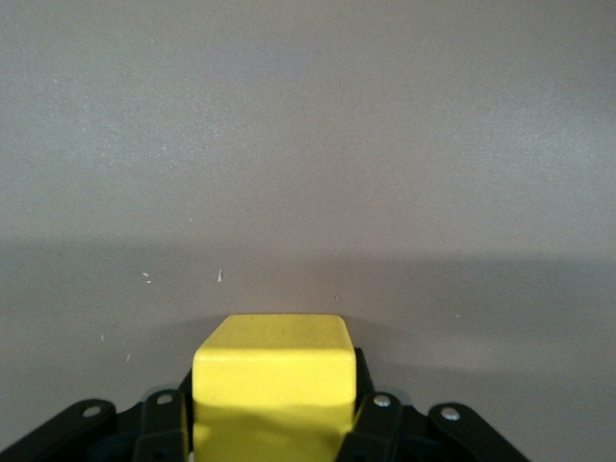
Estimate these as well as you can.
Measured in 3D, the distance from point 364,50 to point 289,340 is 12 centimetres.
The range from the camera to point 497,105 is 15 centimetres.
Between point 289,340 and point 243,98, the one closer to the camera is point 289,340.
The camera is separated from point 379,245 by 16 centimetres.
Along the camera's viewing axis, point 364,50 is 15 centimetres out.
